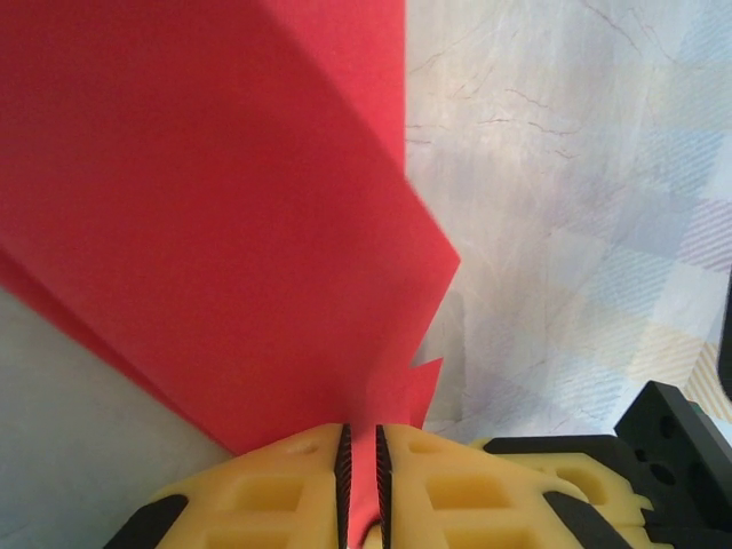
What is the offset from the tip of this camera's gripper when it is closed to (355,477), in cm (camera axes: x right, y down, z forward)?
(-0.2, 1.1, 0.9)

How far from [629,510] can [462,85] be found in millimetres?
103

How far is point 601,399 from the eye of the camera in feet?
0.85

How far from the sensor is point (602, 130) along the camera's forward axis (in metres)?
0.14

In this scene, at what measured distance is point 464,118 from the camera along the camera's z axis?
94 millimetres

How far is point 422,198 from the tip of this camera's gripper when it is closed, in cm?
5.3

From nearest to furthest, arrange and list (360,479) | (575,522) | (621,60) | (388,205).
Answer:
(575,522) < (388,205) < (360,479) < (621,60)

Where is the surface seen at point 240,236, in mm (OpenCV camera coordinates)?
(-17, -6, 64)

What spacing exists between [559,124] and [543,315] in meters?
0.07

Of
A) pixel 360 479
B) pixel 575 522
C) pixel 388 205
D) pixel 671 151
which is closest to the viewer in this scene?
pixel 575 522

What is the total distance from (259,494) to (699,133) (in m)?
0.26

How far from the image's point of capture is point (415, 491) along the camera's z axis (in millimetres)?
63

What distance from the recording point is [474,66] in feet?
0.30

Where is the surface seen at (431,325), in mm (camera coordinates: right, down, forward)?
(18, 12, 111)

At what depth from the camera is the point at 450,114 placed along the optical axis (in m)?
0.09

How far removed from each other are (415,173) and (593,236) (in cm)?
10.7

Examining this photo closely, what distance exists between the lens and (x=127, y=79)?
0.05 meters

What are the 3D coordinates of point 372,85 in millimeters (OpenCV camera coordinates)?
(2, -31, 72)

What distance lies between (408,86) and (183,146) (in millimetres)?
44

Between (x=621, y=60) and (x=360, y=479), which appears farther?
(x=621, y=60)

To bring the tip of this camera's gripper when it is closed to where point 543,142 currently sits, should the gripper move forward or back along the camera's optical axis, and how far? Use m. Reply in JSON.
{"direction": "forward", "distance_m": 0.026}

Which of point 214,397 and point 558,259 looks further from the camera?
point 558,259

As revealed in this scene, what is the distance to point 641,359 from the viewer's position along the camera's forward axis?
0.30 meters

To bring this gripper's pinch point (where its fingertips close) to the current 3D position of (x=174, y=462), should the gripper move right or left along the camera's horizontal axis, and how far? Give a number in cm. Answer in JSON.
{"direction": "left", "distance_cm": 3.1}

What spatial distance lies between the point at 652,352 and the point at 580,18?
0.950ft

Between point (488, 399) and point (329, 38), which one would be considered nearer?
point (329, 38)

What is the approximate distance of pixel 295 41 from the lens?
60 millimetres
